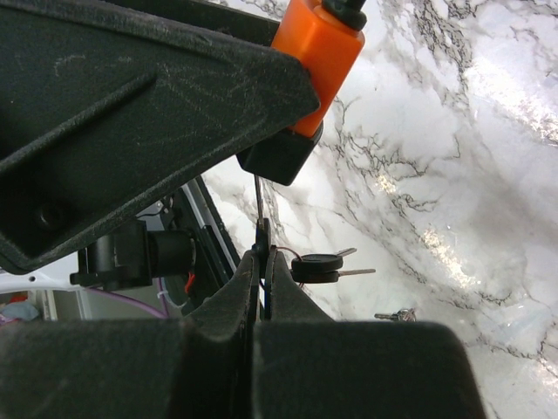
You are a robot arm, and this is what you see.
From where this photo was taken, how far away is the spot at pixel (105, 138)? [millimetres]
80 millimeters
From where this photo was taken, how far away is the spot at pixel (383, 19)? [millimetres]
285 millimeters
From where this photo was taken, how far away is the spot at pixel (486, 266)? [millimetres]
229 millimeters
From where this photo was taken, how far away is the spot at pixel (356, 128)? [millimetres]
303 millimeters
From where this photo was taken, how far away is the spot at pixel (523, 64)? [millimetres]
216 millimeters
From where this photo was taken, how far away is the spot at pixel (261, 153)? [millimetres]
91 millimeters
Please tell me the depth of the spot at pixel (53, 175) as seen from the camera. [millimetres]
84 millimeters
